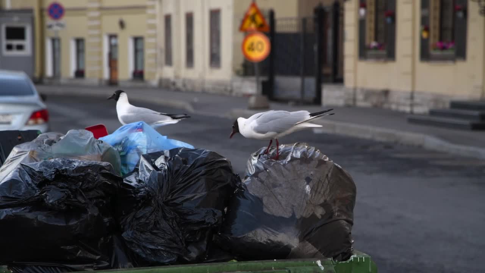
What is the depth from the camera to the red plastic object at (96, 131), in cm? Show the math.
Opposite edges: (86, 130), (104, 124)
Actual size across the view ≈ 11.4 cm
Size in pixels = √((104 − 86)² + (130 − 124)²) = 19 px
Focal length ≈ 1610 px
Depth = focal length × actual size ÷ size in pixels = 1610 × 11.4 ÷ 19 = 966.0 cm
